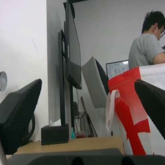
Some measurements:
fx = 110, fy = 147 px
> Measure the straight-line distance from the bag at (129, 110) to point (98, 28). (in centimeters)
Around 358.7 centimeters
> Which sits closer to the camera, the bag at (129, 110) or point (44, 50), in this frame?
The bag at (129, 110)
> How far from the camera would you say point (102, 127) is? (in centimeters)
Around 332.4 centimeters
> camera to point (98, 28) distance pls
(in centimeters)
Around 363.3 centimeters
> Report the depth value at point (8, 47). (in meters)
Around 1.106 meters
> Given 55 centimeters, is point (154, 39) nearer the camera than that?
No
